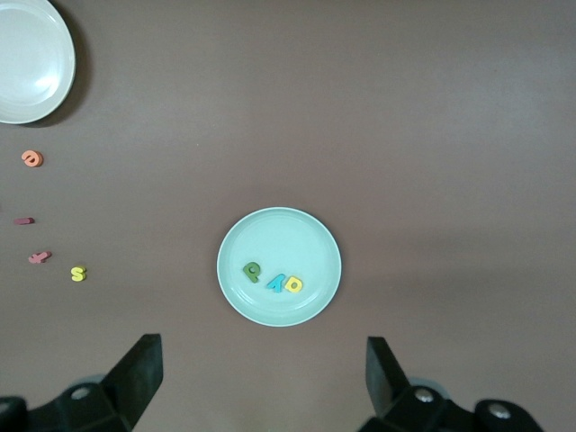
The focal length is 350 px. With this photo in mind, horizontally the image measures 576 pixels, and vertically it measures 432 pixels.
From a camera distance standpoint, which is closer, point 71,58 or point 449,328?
point 71,58

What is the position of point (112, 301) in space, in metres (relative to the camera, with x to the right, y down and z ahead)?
(-0.305, 0.146, 0.596)

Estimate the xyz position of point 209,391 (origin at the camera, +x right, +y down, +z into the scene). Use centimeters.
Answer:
(-14.6, 31.4, 62.2)

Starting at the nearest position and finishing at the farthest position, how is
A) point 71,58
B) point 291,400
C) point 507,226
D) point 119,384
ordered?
point 119,384 < point 71,58 < point 507,226 < point 291,400

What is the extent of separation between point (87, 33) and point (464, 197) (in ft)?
2.100

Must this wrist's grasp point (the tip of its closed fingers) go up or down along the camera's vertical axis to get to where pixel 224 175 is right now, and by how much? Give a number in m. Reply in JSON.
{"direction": "up", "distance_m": 0.127}

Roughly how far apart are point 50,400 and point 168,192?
17.69 inches

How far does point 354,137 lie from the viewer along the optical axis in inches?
21.44

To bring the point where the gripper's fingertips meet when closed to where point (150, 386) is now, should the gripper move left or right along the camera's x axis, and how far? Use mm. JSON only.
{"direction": "left", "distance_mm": 45}

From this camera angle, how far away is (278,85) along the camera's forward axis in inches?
21.00

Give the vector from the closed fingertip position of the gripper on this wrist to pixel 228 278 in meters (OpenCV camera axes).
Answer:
(-0.091, 0.041, 0.408)

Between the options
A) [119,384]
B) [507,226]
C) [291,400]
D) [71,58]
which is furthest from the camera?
[291,400]

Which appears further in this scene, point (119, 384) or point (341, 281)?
point (341, 281)

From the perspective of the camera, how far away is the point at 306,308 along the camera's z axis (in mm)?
578

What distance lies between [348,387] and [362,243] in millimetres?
264

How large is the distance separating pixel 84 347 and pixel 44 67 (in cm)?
46.8

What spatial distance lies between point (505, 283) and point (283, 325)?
1.239ft

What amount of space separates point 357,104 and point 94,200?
1.474ft

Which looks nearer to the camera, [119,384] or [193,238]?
[119,384]

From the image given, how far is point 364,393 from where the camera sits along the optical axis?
0.617 meters

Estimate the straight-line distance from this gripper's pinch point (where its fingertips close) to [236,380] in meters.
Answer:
0.515

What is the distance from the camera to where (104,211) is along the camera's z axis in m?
0.570

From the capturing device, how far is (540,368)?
1.980 feet

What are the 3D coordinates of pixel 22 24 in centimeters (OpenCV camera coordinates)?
(-40.0, -28.9, 51.8)

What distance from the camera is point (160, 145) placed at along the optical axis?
1.806ft

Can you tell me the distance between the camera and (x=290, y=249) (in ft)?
1.872

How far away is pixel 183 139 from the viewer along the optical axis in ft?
1.800
